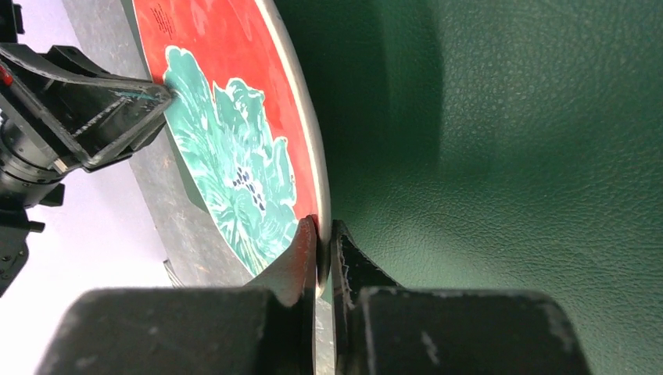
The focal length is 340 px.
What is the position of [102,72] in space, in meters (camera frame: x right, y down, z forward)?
(-0.185, -0.095, 0.273)

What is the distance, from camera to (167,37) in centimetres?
21.9

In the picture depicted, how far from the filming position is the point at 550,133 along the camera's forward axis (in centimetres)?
9.5

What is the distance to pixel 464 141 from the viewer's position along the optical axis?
4.53 inches

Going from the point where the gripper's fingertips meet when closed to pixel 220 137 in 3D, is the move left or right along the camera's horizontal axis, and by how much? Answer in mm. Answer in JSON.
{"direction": "left", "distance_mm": 71}

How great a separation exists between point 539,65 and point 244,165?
16.5 cm

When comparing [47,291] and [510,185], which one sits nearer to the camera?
[510,185]

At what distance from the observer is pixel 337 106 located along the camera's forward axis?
15.5 centimetres

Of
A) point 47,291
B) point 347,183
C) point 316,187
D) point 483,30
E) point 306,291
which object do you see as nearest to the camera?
point 306,291

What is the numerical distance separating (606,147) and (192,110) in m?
0.233

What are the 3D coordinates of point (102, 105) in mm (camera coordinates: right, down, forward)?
(-169, -62, 250)

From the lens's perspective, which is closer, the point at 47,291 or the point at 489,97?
the point at 489,97

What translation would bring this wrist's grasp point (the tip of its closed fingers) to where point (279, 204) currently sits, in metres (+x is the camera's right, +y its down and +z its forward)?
(-0.026, -0.008, 0.039)

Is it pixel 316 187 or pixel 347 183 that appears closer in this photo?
pixel 316 187

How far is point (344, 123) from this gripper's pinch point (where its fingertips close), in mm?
48

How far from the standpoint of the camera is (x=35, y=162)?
0.268m

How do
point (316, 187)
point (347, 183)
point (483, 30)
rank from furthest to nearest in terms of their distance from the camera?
point (347, 183) > point (316, 187) > point (483, 30)

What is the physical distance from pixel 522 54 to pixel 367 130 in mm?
66

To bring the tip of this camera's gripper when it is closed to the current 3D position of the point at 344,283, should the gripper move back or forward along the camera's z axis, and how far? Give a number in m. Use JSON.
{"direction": "back", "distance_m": 0.069}

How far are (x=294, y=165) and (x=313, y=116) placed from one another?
0.047 metres

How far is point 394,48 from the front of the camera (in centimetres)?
12.1

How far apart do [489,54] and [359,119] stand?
0.061 metres

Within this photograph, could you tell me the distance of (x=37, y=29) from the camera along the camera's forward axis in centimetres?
55.7

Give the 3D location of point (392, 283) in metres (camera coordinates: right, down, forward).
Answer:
(0.015, 0.022, 0.079)

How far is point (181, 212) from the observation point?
18.77 inches

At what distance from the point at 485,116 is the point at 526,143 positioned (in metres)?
0.015

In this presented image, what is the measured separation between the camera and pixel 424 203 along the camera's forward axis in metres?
0.139
